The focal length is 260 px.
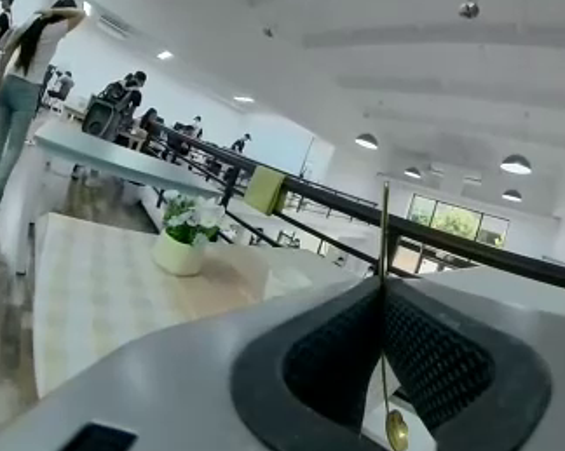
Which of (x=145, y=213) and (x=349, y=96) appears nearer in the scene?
(x=145, y=213)

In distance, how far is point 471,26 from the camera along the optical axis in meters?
1.990

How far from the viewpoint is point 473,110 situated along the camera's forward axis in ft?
11.890

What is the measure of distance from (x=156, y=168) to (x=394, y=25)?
11.320ft

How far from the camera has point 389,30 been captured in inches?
113.64

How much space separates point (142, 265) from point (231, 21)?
4.697 m

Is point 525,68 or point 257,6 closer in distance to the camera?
point 525,68

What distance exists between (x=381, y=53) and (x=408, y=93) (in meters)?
1.107

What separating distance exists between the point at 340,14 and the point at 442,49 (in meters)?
1.638

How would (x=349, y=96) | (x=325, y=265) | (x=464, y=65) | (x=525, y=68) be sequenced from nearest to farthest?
(x=325, y=265) < (x=525, y=68) < (x=464, y=65) < (x=349, y=96)

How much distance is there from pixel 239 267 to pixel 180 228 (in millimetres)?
242

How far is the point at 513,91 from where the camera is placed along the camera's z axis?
8.546 feet

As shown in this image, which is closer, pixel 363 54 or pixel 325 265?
pixel 325 265

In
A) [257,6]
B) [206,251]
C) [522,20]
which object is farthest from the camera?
[257,6]

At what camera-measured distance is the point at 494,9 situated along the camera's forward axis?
1552mm

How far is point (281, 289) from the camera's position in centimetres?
57.9

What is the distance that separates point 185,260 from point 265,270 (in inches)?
11.08

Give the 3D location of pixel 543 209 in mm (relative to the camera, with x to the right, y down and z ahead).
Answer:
(5277, 9, 3758)

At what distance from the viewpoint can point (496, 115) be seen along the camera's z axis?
3.402 m

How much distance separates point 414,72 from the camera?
3.578 m

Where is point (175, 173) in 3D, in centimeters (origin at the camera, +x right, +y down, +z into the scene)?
(-76.0, -33.5, 188.5)

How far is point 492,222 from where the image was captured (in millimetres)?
4507

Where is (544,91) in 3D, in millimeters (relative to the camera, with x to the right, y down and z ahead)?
(3714, -1803, 2184)
